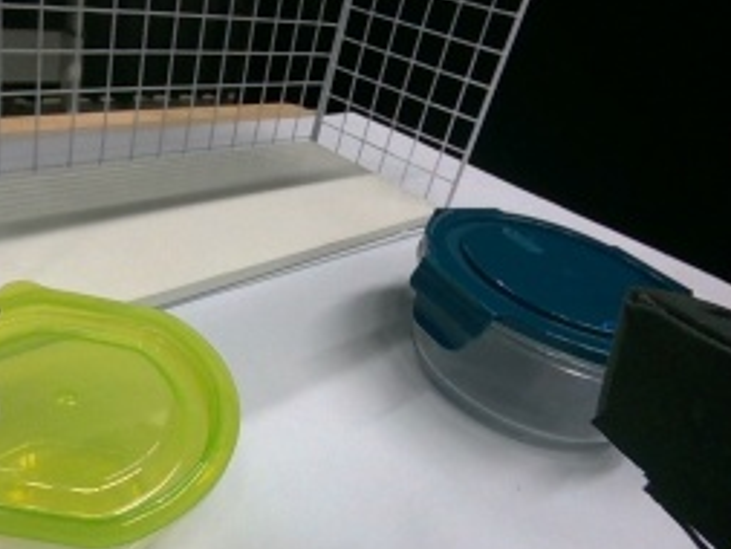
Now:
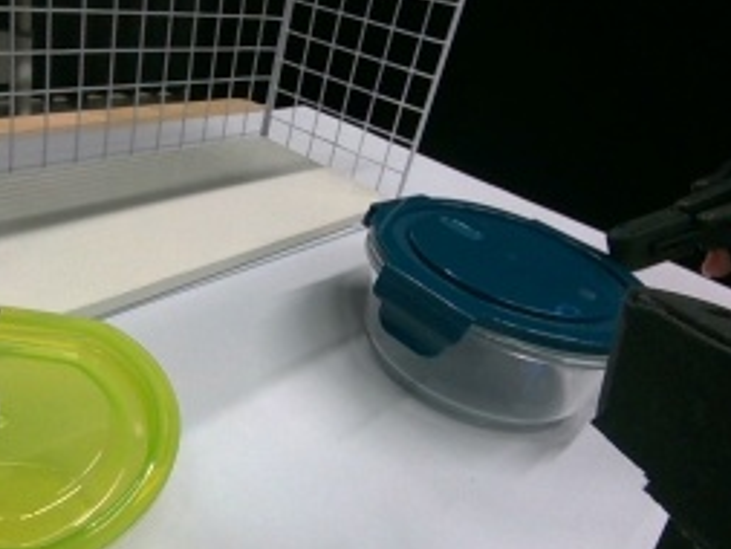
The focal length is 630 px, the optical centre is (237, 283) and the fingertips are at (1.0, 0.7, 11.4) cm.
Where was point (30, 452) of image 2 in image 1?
[93, 431]
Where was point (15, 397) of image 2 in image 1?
[80, 379]
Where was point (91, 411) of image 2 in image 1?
[153, 396]
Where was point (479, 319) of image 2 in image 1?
[529, 330]
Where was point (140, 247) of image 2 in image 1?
[194, 243]
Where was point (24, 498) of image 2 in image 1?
[90, 473]
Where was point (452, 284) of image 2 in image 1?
[503, 295]
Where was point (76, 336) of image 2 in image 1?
[139, 324]
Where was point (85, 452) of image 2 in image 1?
[148, 433]
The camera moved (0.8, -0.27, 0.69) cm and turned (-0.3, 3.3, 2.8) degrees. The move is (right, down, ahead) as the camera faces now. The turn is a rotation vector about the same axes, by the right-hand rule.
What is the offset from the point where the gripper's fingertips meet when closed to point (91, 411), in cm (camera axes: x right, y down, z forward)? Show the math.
In image 1: (153, 396)
Lens distortion: small
Corrected for the turn = (153, 396) rotated by (0.3, -3.3, -2.8) degrees = (121, 399)
Parallax in x = 121 - 91 = 30 px
Pixels from centre = 121 - 237 = -116 px
Depth = (focal length · move right - pixels from centre · move ahead) / parallax = (630 · 0.8 - (-116) · 0.69) / 30 = (504 - (-80.04)) / 30 = 584.04 / 30 = 19.5 cm
Right of the camera = (x - centre x) · depth / focal length = (91 - 237) · 19.5 / 630 = -4.5 cm
Down from the camera = (y - centre y) · depth / focal length = (411 - 283) · 19.5 / 630 = 4.0 cm
Offset = (right, down, depth) - fingertips = (-4.5, 4.0, 19.5) - (1.0, 0.7, 11.4) = (-5.5, 3.3, 8.1) cm
Would closing now pinch that exact spot? no
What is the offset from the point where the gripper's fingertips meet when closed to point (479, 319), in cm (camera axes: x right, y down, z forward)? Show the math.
In image 1: (529, 330)
Lens distortion: small, but the shift is too small to rely on once the turn is undone
Estimated depth ≈ 26.9 cm
Right of the camera = (x - centre x) · depth / focal length = (479 - 237) · 26.9 / 630 = 10.3 cm
Down from the camera = (y - centre y) · depth / focal length = (319 - 283) · 26.9 / 630 = 1.5 cm
Offset = (right, down, depth) - fingertips = (10.3, 1.5, 26.9) - (1.0, 0.7, 11.4) = (9.3, 0.8, 15.5) cm
Would closing now pinch that exact spot? no
